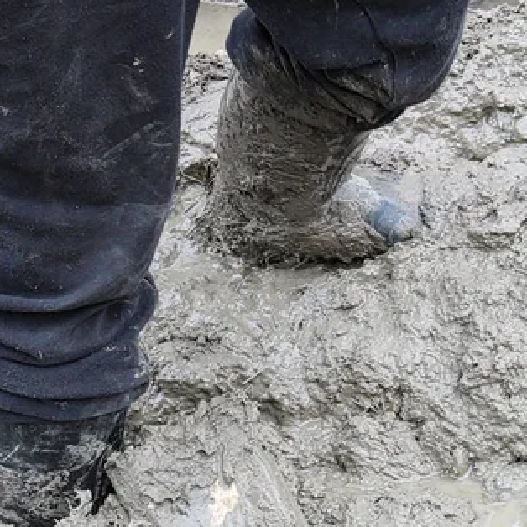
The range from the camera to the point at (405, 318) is 203 cm.
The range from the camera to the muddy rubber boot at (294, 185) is 208 cm.
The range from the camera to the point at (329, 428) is 200 cm.
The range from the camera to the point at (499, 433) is 194 cm.
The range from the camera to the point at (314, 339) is 205 cm.
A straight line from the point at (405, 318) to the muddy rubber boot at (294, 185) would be 20 cm long.
